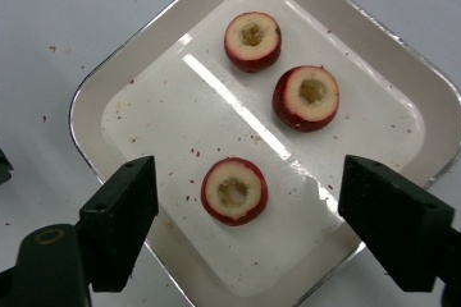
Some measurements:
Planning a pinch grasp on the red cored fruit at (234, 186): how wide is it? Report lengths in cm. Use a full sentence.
Measured across, the red cored fruit at (234, 186) comes to 2.9 cm.

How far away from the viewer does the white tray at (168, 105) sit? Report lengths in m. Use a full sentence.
The white tray at (168, 105) lies at roughly 0.156 m from the camera.

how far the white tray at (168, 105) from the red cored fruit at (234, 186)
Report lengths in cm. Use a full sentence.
The white tray at (168, 105) and the red cored fruit at (234, 186) are 6.2 cm apart.

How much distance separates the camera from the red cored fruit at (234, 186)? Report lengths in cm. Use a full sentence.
The depth of the red cored fruit at (234, 186) is 12.6 cm.

